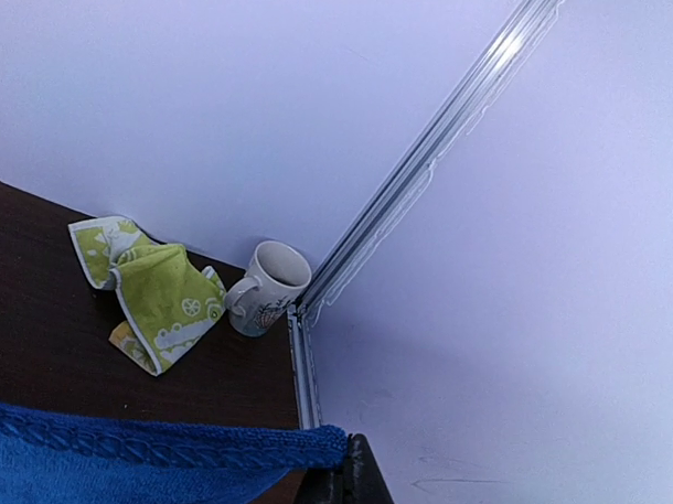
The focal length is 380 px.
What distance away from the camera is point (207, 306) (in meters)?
0.542

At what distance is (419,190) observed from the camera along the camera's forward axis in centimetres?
56.9

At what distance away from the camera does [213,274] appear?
592mm

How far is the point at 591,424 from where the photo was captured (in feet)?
0.799

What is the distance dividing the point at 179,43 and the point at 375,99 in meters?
0.291

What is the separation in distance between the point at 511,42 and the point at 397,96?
0.195m

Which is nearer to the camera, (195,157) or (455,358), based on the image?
(455,358)

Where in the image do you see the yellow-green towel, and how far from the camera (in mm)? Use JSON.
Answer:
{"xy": [156, 290], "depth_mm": 482}

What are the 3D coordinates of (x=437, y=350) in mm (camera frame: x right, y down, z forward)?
(124, 120, 438)

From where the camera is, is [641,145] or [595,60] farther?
[595,60]

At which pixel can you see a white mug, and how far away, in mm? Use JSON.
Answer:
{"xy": [268, 287], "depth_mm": 506}

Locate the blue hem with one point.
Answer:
(145, 444)

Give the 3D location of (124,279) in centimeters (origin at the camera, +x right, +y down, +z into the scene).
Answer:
(-28.5, 3.7, 44.7)

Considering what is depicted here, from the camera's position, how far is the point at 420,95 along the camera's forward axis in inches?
20.53

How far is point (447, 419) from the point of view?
15.13 inches

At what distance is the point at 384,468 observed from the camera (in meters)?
0.433

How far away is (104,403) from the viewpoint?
0.368m

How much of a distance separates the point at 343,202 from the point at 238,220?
0.180m

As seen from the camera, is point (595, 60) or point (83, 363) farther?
point (83, 363)

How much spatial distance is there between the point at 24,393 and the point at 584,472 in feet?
1.893
